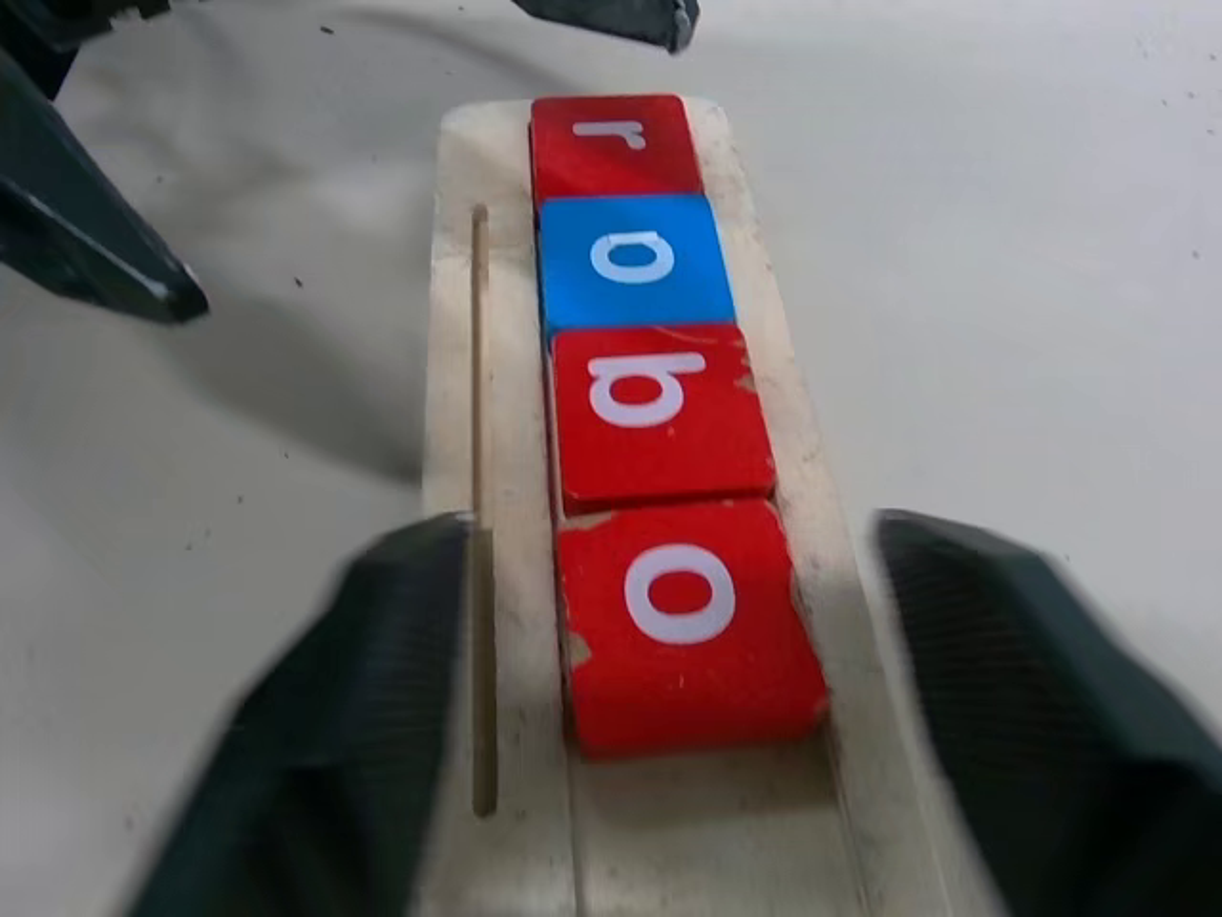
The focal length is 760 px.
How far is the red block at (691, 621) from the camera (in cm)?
9.5
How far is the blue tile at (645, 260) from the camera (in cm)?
13.1
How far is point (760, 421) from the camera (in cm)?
11.0
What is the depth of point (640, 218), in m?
0.133
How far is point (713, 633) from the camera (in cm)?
9.1
